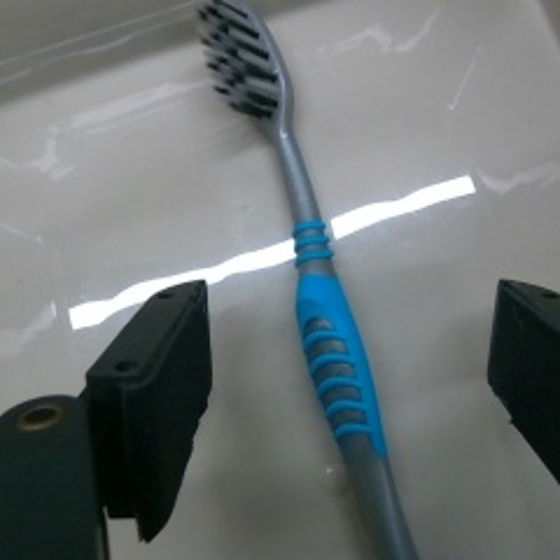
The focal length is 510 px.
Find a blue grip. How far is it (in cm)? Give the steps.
Location: (325, 320)
Edges: (312, 275), (357, 432)
Span in pixels = sqrt((357 - 312)**2 + (432 - 275)**2) = 163 px
Actual span ~ 3.4 cm
Distance from the camera = focal length * actual span / span in pixels = 510 * 3.4 / 163 = 10.6 cm
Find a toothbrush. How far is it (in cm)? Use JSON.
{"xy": [246, 66], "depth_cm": 12.2}
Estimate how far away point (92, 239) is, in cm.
12.4
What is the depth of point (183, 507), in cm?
11.3
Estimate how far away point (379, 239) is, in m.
0.122
